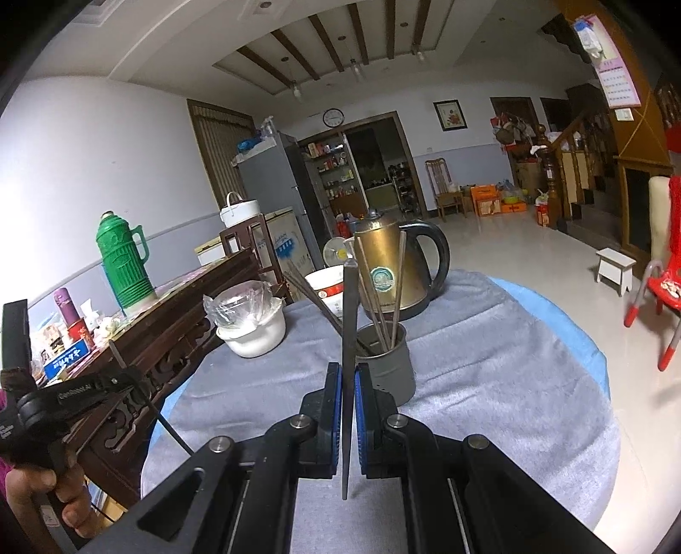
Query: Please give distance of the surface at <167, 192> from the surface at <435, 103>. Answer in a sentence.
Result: The 3D distance between the surface at <167, 192> and the surface at <435, 103> comes to 167.5 inches.
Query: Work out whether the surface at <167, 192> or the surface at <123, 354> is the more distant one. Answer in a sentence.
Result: In this photo, of the surface at <167, 192> and the surface at <123, 354>, the more distant one is the surface at <167, 192>.
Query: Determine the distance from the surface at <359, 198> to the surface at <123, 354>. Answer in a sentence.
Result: The segment joining the surface at <359, 198> and the surface at <123, 354> has a length of 175.9 inches.
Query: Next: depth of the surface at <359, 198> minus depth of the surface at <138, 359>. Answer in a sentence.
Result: The front-to-back separation from the surface at <138, 359> back to the surface at <359, 198> is 154.4 inches.
